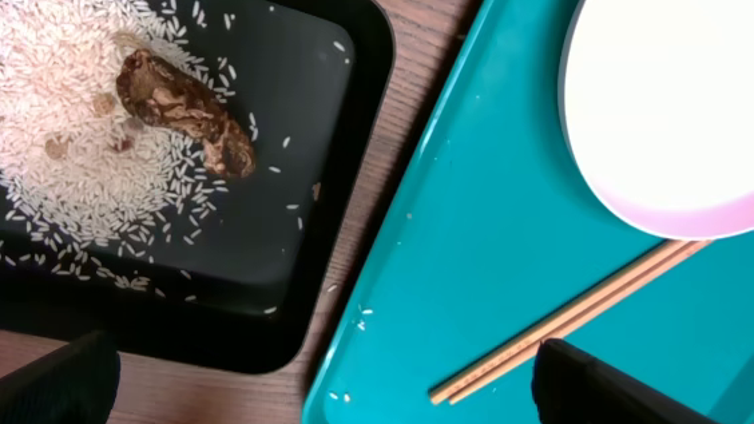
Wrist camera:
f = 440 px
What lateral and vertical jog brings the TCP onto the line toward the brown food scrap @ (x=163, y=95)? A rough figure will do.
left 3 in, then up 1 in
In the left-right direction, how far is the teal tray @ (x=500, y=240) from the fingers? A rough figure will do.
right 4 in
How much space is there between your fingertips and the black tray @ (x=256, y=262)? A rough figure will do.
6 in
how far is the brown food scrap @ (x=163, y=95) in front of gripper along the direction its pointing
A rough figure will do.
5 in
